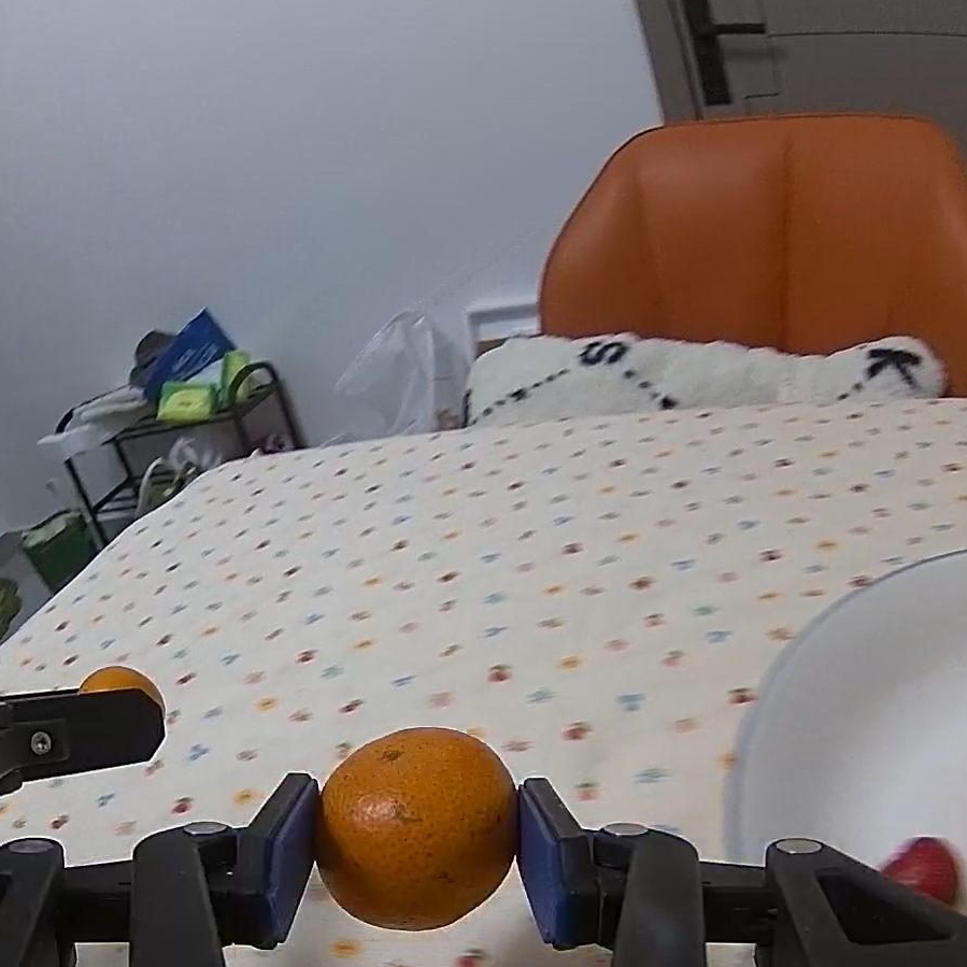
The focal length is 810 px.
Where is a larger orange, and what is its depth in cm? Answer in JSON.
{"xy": [418, 811], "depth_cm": 12.5}
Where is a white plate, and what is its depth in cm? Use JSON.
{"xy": [896, 719], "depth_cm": 20.0}
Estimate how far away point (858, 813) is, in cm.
18.5
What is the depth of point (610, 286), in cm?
74.4
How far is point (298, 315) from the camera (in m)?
1.807
